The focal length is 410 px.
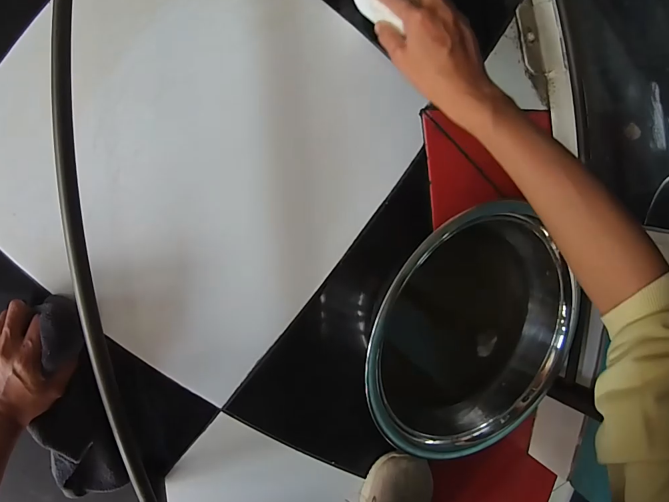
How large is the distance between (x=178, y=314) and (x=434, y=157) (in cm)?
31.0

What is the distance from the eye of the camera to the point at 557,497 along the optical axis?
2.259 feet

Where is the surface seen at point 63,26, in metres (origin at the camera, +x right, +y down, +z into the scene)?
(-0.200, -0.166, 0.222)

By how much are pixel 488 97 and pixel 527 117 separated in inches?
1.58

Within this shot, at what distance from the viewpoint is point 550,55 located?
17.51 inches

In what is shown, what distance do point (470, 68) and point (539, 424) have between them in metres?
0.565

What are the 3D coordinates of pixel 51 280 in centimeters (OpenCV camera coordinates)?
(-27.0, 3.4, 32.8)

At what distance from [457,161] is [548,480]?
0.663m

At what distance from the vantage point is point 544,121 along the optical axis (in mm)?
483

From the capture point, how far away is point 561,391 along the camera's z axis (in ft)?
1.524

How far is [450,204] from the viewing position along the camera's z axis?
1.463 feet

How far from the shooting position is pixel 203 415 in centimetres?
40.0

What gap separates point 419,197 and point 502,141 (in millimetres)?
161

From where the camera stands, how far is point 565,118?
455 millimetres

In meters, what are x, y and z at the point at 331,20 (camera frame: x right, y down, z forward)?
(0.001, -0.229, 0.365)

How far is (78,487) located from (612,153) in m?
0.762

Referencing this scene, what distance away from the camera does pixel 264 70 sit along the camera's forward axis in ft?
1.161

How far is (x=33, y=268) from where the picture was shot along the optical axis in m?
0.320
